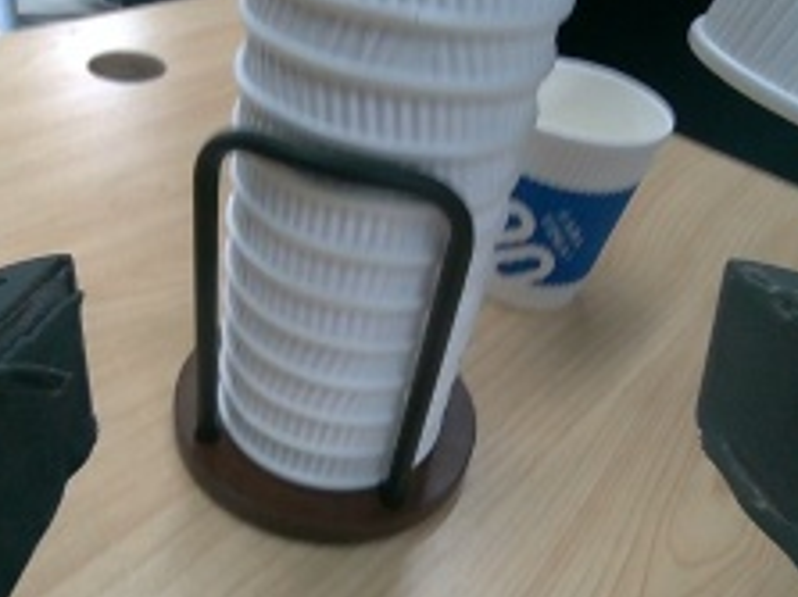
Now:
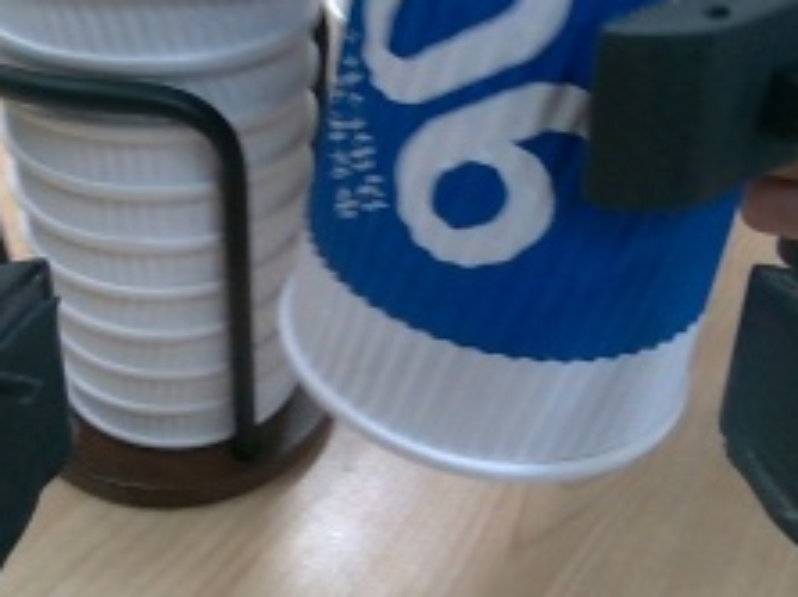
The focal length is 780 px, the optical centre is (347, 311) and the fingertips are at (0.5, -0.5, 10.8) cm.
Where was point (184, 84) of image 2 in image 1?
[434, 169]
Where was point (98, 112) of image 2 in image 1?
[351, 186]
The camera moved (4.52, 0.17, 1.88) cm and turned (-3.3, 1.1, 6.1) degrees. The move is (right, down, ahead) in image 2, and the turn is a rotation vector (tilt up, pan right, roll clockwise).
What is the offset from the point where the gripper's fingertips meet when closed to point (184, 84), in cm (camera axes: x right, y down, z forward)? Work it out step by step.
In image 1: (434, 169)
Lens distortion: small
Corrected for the turn = (434, 169) rotated by (3.3, -1.1, -6.1) degrees = (402, 115)
Parallax in x = 402 - 184 = 218 px
Pixels from centre = 402 - 347 = 55 px
Depth = (focal length * move right - pixels from centre * move ahead) / parallax = (780 * 4.52 - 55 * 1.88) / 218 = (3525.6 - 103.4) / 218 = 3422.2 / 218 = 15.7 cm
Right of the camera = (x - centre x) * depth / focal length = (184 - 347) * 15.7 / 780 = -3.3 cm
Down from the camera = (y - centre y) * depth / focal length = (84 - 311) * 15.7 / 780 = -4.6 cm
From the fingertips = (right, down, depth) - fingertips = (-3.3, -4.6, 15.7) - (0.5, -0.5, 10.8) = (-3.8, -4.1, 4.9) cm
Between the fingers? no
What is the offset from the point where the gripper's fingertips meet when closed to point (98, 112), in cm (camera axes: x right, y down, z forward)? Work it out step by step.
In image 1: (351, 186)
Lens distortion: small
Corrected for the turn = (351, 186) rotated by (3.3, -1.1, -6.1) degrees = (320, 141)
Parallax in x = 320 - 98 = 222 px
Pixels from centre = 320 - 347 = -27 px
Depth = (focal length * move right - pixels from centre * move ahead) / parallax = (780 * 4.52 - (-27) * 1.88) / 222 = (3525.6 - (-50.76)) / 222 = 3576.36 / 222 = 16.1 cm
Right of the camera = (x - centre x) * depth / focal length = (98 - 347) * 16.1 / 780 = -5.1 cm
Down from the camera = (y - centre y) * depth / focal length = (112 - 311) * 16.1 / 780 = -4.1 cm
From the fingertips = (right, down, depth) - fingertips = (-5.1, -4.1, 16.1) - (0.5, -0.5, 10.8) = (-5.6, -3.6, 5.3) cm
Between the fingers? no
